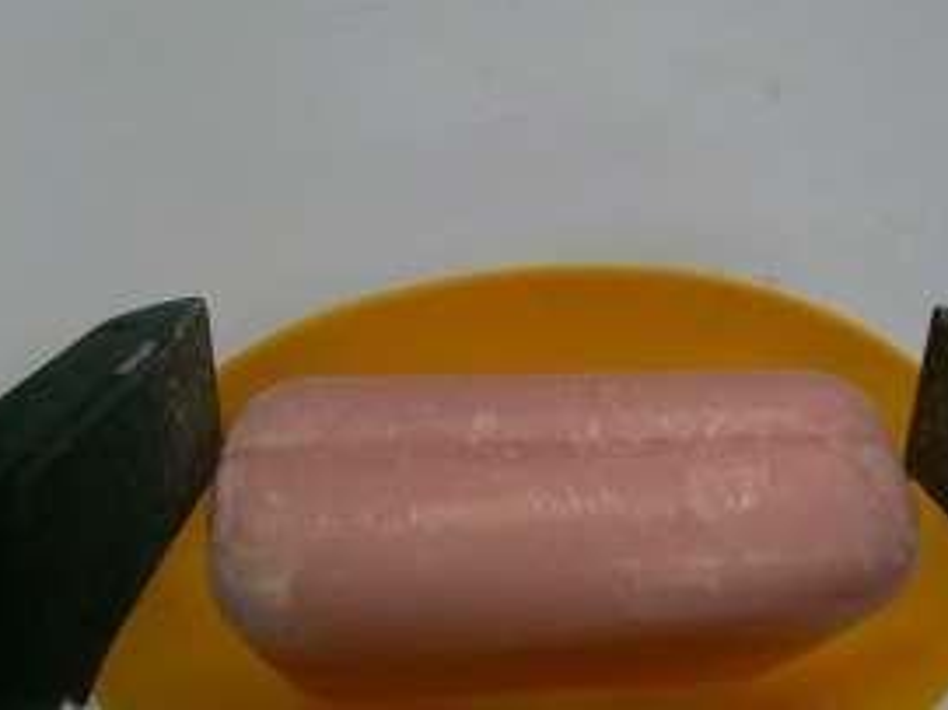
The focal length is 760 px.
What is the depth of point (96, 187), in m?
0.195
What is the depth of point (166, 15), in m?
0.230
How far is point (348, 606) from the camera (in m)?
0.076
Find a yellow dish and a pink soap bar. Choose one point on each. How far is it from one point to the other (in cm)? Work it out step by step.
Yellow dish: pixel (543, 316), depth ≈ 12.5 cm
Pink soap bar: pixel (515, 529), depth ≈ 7.7 cm
Difference across the image ≈ 2.1 cm
Depth difference = 12.5 - 7.7 = 4.8 cm
Straight-line distance = √(difference across the image² + depth difference²) = √(2.1² + 4.8²) = 5.2 cm
